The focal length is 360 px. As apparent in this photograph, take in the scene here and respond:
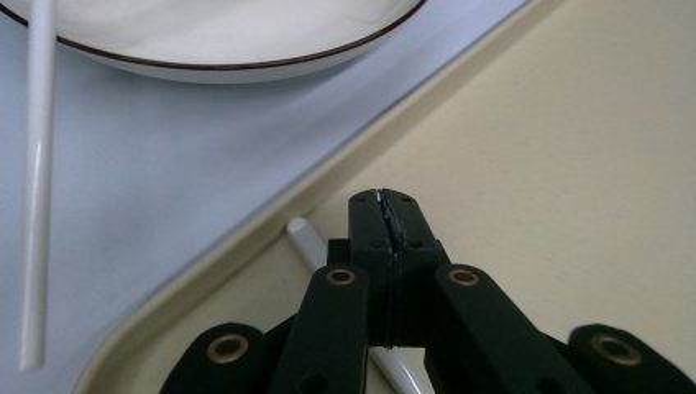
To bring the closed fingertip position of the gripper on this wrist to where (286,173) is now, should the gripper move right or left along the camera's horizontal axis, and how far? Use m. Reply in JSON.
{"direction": "left", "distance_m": 0.032}

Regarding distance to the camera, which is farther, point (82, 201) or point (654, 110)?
point (654, 110)

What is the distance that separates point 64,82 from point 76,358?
9.8 cm

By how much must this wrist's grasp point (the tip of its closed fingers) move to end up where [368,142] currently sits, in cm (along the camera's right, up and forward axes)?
(-0.2, 2.7, 1.2)

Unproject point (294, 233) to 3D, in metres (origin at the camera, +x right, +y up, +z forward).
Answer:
(-0.018, -0.012, 0.118)

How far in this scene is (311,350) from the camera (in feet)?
0.168

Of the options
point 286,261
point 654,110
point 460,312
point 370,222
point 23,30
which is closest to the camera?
point 460,312

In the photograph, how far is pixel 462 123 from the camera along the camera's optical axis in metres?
0.146

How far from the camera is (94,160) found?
0.124 meters

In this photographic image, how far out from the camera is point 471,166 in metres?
0.139

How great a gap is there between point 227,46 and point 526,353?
13.9 cm

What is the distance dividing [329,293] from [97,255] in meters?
0.091

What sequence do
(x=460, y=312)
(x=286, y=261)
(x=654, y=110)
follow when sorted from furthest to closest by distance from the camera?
(x=654, y=110) > (x=286, y=261) > (x=460, y=312)

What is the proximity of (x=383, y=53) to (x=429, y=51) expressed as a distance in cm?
2.2

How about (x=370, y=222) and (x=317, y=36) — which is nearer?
(x=370, y=222)

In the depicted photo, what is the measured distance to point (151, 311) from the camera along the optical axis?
9.4 centimetres

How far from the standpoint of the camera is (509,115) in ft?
0.494

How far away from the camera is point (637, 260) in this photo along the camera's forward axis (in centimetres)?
13.3

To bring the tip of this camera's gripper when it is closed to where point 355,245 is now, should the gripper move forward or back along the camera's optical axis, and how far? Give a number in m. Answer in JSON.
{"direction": "back", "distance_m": 0.038}

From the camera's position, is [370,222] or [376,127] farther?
[376,127]

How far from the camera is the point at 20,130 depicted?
4.87 inches

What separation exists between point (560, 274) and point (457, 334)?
0.294 feet

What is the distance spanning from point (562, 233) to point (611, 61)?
100 millimetres

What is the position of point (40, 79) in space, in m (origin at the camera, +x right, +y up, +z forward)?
(-0.078, 0.030, 0.090)

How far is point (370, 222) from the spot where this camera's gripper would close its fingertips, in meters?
0.030

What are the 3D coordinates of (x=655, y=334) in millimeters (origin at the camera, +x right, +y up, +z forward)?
(107, -48, 123)

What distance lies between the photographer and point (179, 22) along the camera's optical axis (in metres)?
0.138
